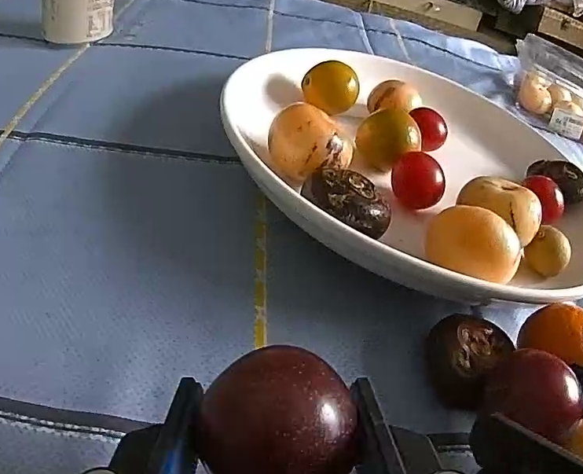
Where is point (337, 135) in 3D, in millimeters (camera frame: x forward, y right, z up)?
(231, 22, 49)

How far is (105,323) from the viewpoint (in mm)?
175

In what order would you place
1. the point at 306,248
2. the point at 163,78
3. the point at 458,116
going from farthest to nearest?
the point at 458,116
the point at 163,78
the point at 306,248

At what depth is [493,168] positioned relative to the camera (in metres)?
0.334

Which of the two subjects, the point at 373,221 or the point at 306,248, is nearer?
the point at 373,221

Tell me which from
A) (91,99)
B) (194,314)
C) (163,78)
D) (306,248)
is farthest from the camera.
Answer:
(163,78)

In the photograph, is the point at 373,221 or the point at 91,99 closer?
the point at 373,221

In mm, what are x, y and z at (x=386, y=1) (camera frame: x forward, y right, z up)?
(1231, 270, 666)

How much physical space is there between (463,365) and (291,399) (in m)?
0.107

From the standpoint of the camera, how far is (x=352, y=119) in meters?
0.328

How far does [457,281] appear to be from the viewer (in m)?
0.178

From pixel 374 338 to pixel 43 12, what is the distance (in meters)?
0.366

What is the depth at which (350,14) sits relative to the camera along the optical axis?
1.869 feet

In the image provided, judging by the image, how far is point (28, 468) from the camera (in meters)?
0.126

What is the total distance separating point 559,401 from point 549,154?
24.9 cm

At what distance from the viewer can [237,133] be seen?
0.726ft

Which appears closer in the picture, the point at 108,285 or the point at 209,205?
the point at 108,285

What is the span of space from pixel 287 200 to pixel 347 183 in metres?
0.033

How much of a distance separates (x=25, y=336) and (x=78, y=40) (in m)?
0.290

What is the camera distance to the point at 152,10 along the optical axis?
45.4 centimetres

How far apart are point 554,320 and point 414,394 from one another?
67 mm

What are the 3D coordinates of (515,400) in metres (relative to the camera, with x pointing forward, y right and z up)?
(0.145, 0.077, -0.054)

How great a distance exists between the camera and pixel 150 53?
1.205 feet
